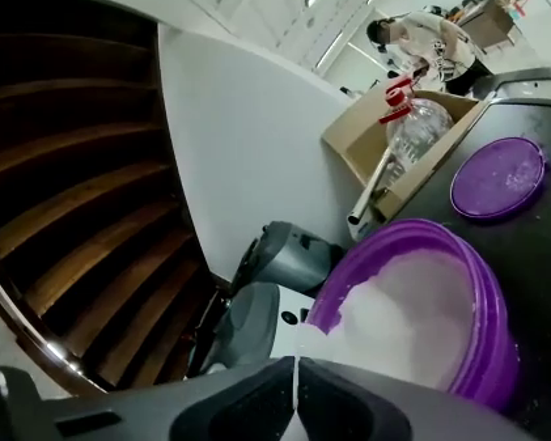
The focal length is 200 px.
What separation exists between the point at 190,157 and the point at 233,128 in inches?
14.53

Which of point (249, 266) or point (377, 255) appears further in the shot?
point (249, 266)

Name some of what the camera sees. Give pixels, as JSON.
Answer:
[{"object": "small white plastic scoop", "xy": [313, 343]}]

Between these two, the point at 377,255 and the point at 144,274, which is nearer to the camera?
the point at 377,255

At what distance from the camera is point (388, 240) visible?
15.8cm

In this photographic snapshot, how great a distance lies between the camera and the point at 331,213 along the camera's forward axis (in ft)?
4.633

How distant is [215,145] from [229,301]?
3.769 feet

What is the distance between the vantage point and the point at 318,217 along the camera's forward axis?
1437 millimetres

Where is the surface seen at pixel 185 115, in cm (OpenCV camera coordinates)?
(-61.8, -72.8, 128.8)

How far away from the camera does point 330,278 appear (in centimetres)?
19.5

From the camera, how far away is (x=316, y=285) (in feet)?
3.175

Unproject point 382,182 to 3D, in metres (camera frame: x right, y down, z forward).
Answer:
(0.380, -0.149, 0.658)

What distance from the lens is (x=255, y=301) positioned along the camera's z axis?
527 millimetres

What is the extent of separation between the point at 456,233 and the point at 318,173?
114.0 centimetres

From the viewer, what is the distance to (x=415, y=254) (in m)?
0.141

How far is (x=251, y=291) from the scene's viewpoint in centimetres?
56.8

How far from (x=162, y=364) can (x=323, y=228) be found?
1.493 meters

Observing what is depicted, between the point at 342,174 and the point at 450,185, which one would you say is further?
the point at 342,174
